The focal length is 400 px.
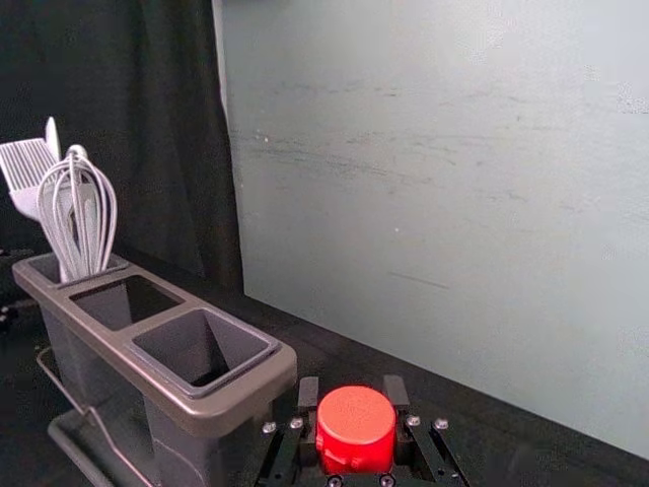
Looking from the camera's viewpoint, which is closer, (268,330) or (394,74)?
(268,330)

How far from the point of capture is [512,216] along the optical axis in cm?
63.0

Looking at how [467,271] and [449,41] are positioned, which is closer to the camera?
[449,41]

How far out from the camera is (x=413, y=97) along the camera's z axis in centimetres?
66.4

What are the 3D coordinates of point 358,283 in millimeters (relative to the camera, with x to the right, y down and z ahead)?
(74, 83, 851)

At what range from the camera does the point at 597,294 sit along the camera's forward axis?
23.31 inches

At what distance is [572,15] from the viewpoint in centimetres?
51.2

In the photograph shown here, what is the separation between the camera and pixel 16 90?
68.8 cm

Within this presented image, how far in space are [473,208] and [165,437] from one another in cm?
58.5

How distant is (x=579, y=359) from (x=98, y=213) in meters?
0.702

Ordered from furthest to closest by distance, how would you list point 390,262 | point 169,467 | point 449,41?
point 390,262 > point 449,41 > point 169,467

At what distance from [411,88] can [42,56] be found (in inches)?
25.48

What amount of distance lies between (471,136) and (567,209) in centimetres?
17.9

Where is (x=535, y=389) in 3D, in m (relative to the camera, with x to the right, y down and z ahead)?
(0.372, 0.254, 0.694)

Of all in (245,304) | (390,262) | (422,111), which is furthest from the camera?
(390,262)

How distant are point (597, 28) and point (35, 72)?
34.57 inches

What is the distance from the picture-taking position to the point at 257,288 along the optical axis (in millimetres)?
1055

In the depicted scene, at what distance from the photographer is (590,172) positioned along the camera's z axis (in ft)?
1.810

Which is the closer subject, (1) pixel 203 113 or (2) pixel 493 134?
(2) pixel 493 134

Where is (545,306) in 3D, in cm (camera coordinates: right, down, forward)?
(35.8, 10.1, 64.2)

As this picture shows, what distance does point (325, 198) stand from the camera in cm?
83.3

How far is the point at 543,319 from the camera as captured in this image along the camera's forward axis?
0.650 m

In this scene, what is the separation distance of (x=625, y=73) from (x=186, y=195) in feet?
2.781
